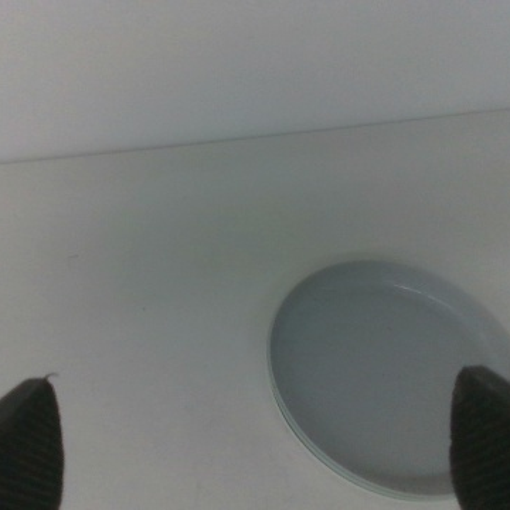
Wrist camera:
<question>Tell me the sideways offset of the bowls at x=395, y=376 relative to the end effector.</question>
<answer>0.117 metres to the right</answer>
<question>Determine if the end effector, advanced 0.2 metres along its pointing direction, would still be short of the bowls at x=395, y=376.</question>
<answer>yes</answer>
